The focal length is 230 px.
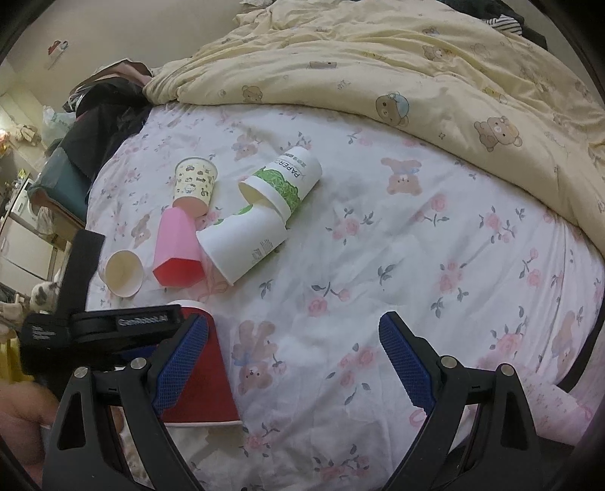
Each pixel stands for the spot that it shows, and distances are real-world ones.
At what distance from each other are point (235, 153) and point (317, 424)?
0.41 metres

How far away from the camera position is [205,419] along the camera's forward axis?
15.2 centimetres

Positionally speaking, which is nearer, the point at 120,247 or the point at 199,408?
the point at 199,408

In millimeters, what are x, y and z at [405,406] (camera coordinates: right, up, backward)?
(98, -136, -152)

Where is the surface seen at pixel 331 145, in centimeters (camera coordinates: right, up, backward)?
(5.4, 15.1, -30.4)

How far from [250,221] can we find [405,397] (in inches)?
8.82

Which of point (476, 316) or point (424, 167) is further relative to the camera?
point (424, 167)

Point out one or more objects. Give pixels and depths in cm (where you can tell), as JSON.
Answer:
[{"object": "patterned cup", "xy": [193, 185], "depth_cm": 29.5}, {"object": "yellow bear-print quilt", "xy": [416, 64]}]

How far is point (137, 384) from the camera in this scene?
0.185 ft

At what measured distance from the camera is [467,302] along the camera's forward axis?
169 millimetres

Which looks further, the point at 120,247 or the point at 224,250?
the point at 120,247

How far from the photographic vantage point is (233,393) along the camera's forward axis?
0.668 feet

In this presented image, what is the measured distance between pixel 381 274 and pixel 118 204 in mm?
550

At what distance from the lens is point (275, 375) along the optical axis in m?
0.20

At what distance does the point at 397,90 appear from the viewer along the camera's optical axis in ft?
0.81

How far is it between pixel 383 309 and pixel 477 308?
0.10 meters

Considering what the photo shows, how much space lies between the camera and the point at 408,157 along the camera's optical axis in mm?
259

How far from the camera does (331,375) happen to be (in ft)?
0.62
